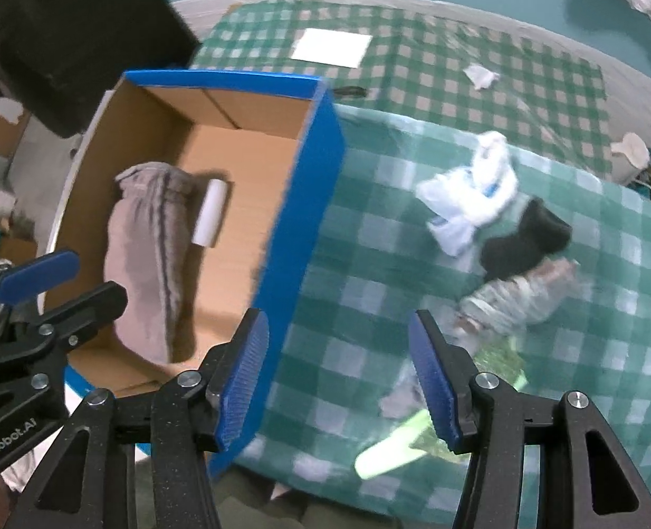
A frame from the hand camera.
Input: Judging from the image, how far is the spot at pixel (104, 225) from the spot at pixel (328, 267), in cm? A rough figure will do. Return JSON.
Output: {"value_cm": 25}
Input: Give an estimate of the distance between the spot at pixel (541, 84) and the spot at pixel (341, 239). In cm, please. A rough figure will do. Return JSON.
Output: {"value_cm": 71}
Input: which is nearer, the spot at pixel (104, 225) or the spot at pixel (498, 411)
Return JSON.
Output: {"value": "spot at pixel (498, 411)"}
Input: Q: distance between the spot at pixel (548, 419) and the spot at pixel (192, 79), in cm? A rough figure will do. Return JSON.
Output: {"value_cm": 32}
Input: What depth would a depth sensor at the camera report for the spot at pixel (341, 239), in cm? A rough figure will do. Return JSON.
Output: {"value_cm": 29}
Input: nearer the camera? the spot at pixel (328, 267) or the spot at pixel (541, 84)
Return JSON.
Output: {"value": "spot at pixel (328, 267)"}
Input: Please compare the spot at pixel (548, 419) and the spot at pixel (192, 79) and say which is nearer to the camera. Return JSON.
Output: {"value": "spot at pixel (548, 419)"}
